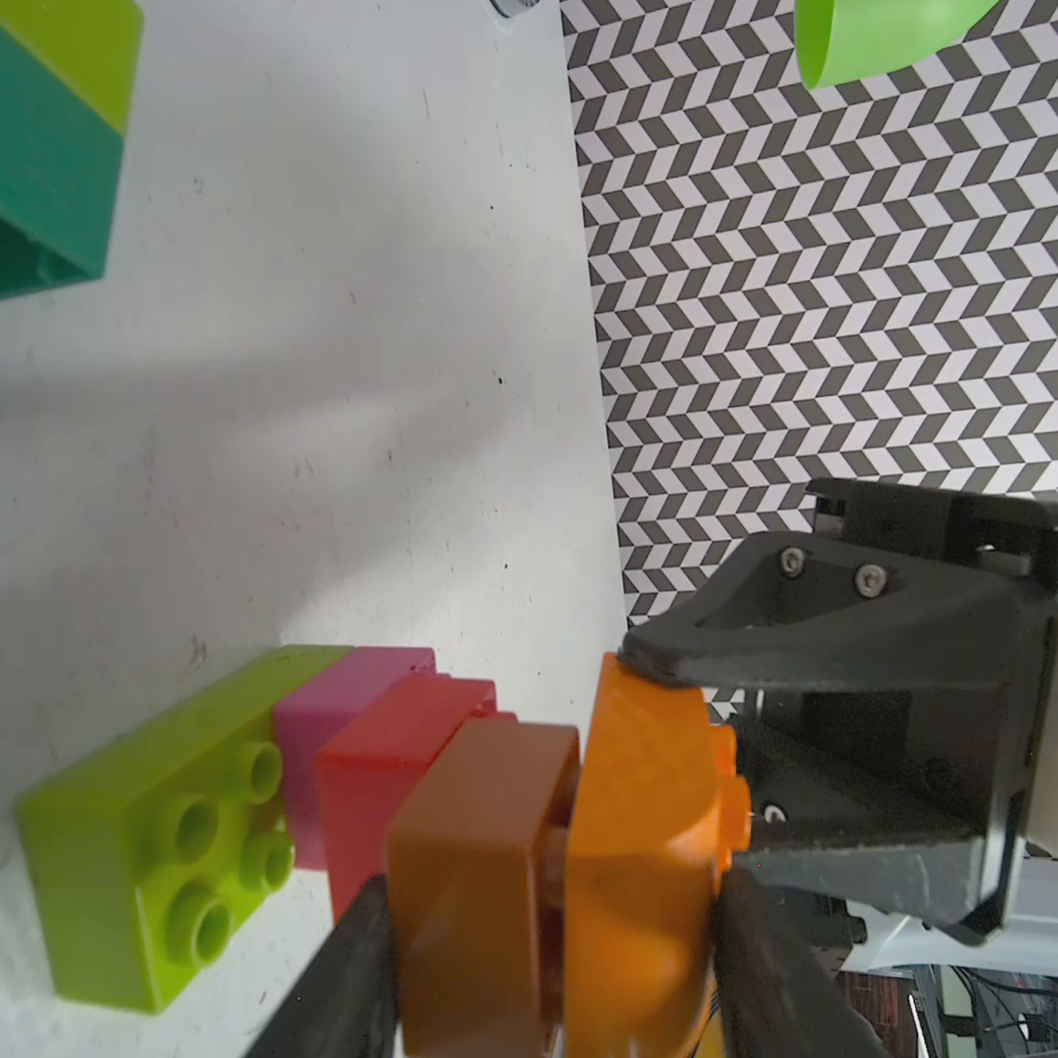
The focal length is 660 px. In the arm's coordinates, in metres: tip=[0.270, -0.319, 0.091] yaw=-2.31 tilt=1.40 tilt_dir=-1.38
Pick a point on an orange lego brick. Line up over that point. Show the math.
Orange lego brick: pixel (478, 833)
Going straight down, the gripper lands at: (225, 881)
Offset right in the picture ≈ -0.024 m (measured in the arm's xy plane; from this camera angle, the point appears right of the landing spot)
Offset up in the picture ≈ 0.006 m
Picture right, in the arm's axes = (cos(yaw), sin(yaw)) = (cos(-2.31), sin(-2.31)) = (-0.674, -0.739)
Picture up, in the arm's axes = (-sin(yaw), cos(yaw)) = (0.739, -0.674)
Move = offset right × picture right + offset up × picture up = -0.024 × (-0.674, -0.739) + 0.006 × (0.739, -0.674) = (0.021, 0.014) m
Goal = tip + move = (0.270, -0.319) + (0.021, 0.014) = (0.291, -0.305) m
Length of the move = √(0.021² + 0.014²) = 0.025 m
Already lined up (within 0.02 m)? 0.025 ≥ 0.02, so no
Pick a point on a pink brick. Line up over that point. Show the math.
Pink brick: pixel (351, 683)
Going straight down, the gripper lands at: (225, 881)
Offset right in the picture ≈ 0.014 m
Offset up in the picture ≈ 0.032 m
Picture right, in the arm's axes = (cos(yaw), sin(yaw)) = (cos(-2.31), sin(-2.31)) = (-0.674, -0.739)
Picture up, in the arm's axes = (-sin(yaw), cos(yaw)) = (0.739, -0.674)
Move = offset right × picture right + offset up × picture up = 0.014 × (-0.674, -0.739) + 0.032 × (0.739, -0.674) = (0.014, -0.032) m
Goal = tip + move = (0.270, -0.319) + (0.014, -0.032) = (0.284, -0.351) m
Length of the move = √(0.014² + (-0.032)²) = 0.035 m
Already lined up (within 0.02 m)? 0.035 ≥ 0.02, so no
